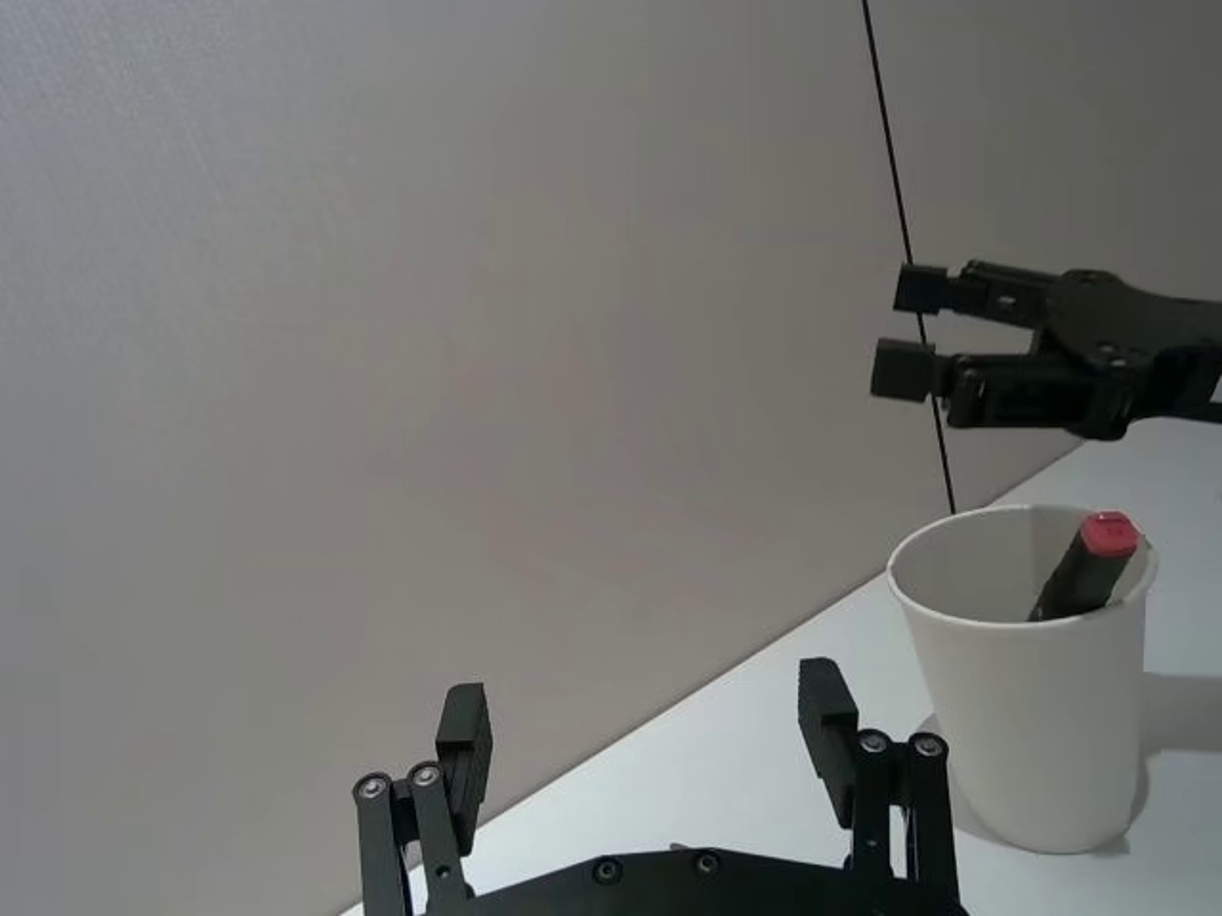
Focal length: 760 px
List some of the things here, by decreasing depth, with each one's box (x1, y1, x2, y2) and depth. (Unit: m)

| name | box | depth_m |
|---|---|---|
| white paper cup | [888, 506, 1157, 853] | 0.255 |
| black marker red cap | [1079, 511, 1140, 559] | 0.215 |

